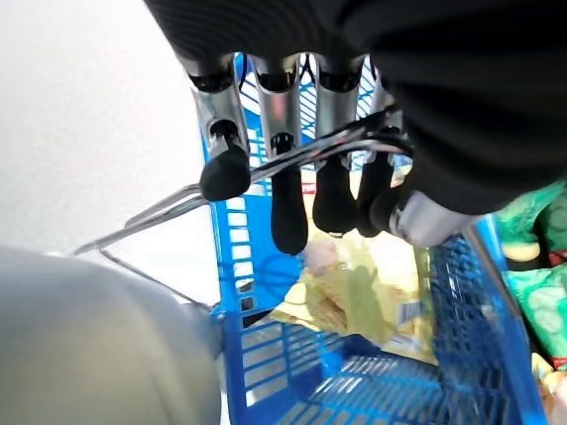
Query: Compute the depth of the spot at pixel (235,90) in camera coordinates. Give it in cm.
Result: Maybe 11.7 centimeters.
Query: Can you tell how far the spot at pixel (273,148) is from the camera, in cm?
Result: Somewhere near 14.4 centimeters.
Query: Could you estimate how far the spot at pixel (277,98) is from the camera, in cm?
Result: The depth is 12.4 centimeters.
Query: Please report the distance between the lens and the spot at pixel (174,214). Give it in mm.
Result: It's about 155 millimeters away.
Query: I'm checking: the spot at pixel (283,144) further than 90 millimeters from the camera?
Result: Yes
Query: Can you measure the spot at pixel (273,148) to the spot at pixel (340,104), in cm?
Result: About 3.7 centimeters apart.
